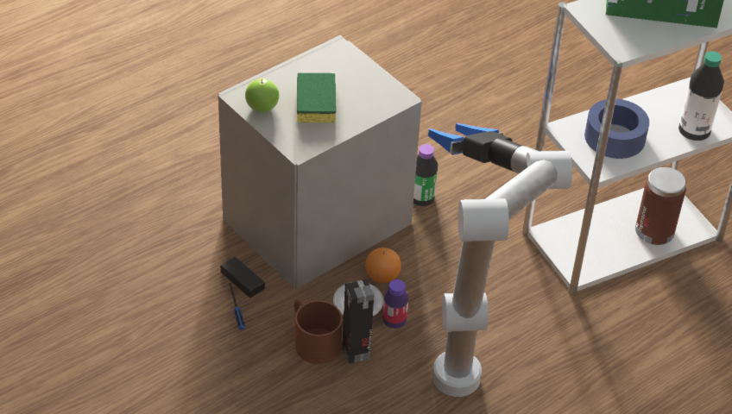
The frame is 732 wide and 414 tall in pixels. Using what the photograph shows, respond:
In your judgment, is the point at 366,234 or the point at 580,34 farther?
the point at 580,34

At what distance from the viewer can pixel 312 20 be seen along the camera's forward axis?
359.1 cm

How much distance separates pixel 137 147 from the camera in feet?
10.70

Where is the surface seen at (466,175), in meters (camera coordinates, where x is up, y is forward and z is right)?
(0.066, 3.239, 0.212)

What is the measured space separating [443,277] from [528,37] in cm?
79.6

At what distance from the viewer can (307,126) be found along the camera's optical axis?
283.5cm

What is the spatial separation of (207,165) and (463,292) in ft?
2.70

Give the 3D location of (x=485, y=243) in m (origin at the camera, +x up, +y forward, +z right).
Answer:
(-0.060, 2.496, 0.194)

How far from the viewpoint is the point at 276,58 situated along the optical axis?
11.443 feet

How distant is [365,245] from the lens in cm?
306.4

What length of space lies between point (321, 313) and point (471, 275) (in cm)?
41.7

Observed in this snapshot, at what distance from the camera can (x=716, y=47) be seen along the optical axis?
3576 mm

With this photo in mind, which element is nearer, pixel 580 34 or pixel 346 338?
pixel 346 338

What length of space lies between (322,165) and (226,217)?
37.1 cm

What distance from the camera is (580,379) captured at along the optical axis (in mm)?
2862

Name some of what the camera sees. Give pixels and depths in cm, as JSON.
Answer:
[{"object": "screwdriver", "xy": [237, 312], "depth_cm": 292.9}, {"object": "box", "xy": [357, 321], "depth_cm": 278.6}]

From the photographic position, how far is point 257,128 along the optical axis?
2826 millimetres
